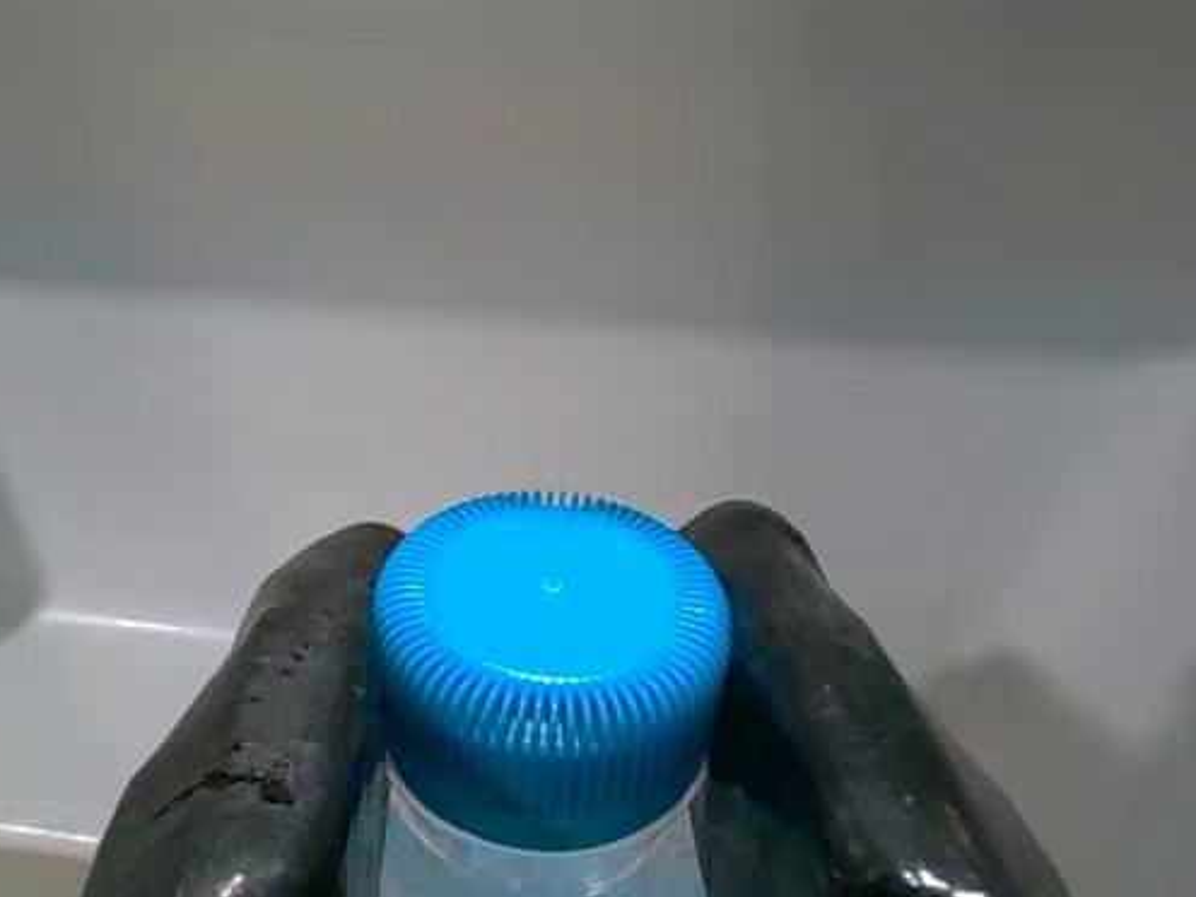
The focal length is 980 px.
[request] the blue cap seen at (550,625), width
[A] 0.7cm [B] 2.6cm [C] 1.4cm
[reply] B
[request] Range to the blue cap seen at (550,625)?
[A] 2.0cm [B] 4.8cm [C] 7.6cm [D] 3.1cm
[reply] C
